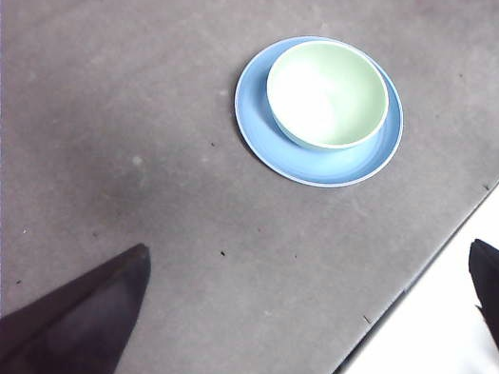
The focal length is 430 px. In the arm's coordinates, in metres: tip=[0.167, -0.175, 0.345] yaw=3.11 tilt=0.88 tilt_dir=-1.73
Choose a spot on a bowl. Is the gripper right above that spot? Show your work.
Bowl: at (328, 92)
Going straight down, the gripper lands at: (263, 351)
Gap right in the image ≈ 0.065 m
Gap up in the image ≈ 0.288 m
Image right, in the arm's axes = (cos(yaw), sin(yaw)) = (cos(3.11), sin(3.11)) = (-1.000, 0.032)
Image up, in the arm's axes = (-sin(yaw), cos(yaw)) = (-0.032, -1.000)
Move = gap right · image right + gap up · image up = 0.065 · (-1.000, 0.032) + 0.288 · (-0.032, -1.000) = (-0.074, -0.286) m
New position = tip + move = (0.167, -0.175) + (-0.074, -0.286) = (0.093, -0.461) m
Length of the move = √((-0.074)² + (-0.286)²) = 0.295 m
Lined up (within 0.02 m)? 0.295 ≥ 0.02, so no
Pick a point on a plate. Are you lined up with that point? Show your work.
Plate: at (258, 121)
Going straight down, the gripper lands at: (263, 351)
Gap right in the image ≈ -0.019 m
Gap up in the image ≈ 0.242 m
Image right, in the arm's axes = (cos(yaw), sin(yaw)) = (cos(3.11), sin(3.11)) = (-1.000, 0.032)
Image up, in the arm's axes = (-sin(yaw), cos(yaw)) = (-0.032, -1.000)
Move = gap right · image right + gap up · image up = -0.019 · (-1.000, 0.032) + 0.242 · (-0.032, -1.000) = (0.011, -0.243) m
New position = tip + move = (0.167, -0.175) + (0.011, -0.243) = (0.178, -0.418) m
Length of the move = √(0.011² + (-0.243)²) = 0.243 m
Lined up (within 0.02 m)? 0.243 ≥ 0.02, so no
